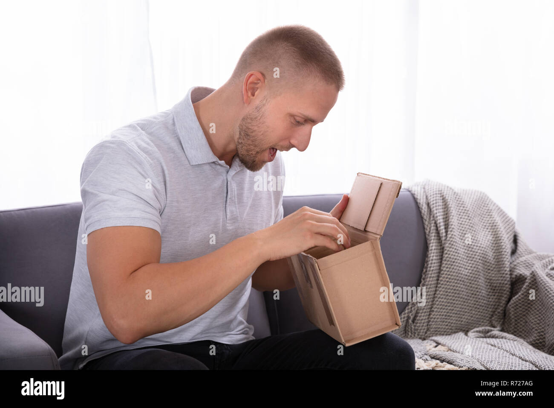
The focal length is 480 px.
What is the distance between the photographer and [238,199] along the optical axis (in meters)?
1.23

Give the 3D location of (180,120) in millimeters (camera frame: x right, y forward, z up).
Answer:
(-230, 1140, 199)

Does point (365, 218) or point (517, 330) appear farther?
point (517, 330)

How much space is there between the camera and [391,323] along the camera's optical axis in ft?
3.42

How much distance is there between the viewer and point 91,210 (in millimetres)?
904

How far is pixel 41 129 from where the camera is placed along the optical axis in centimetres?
185

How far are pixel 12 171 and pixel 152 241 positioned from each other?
122 cm

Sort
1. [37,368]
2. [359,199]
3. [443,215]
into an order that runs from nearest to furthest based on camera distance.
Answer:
[37,368]
[359,199]
[443,215]

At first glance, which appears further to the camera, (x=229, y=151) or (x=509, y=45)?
(x=509, y=45)

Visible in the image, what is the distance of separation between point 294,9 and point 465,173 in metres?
1.13

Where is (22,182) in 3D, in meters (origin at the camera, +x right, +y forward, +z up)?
(-0.98, 1.85, 0.08)

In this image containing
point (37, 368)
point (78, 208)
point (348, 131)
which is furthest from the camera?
point (348, 131)

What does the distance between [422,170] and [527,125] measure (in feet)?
1.72

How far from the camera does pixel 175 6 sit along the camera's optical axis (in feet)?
6.51

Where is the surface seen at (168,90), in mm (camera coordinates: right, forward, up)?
(-454, 2012, 474)

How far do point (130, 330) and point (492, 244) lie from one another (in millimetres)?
1442

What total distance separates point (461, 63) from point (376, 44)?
42 centimetres

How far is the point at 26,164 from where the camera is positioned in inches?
72.9

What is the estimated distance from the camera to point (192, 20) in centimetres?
201

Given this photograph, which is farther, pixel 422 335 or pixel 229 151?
pixel 422 335

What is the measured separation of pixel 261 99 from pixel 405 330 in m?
1.05

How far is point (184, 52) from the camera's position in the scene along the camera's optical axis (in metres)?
2.01

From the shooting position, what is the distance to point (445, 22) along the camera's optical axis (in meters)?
2.29
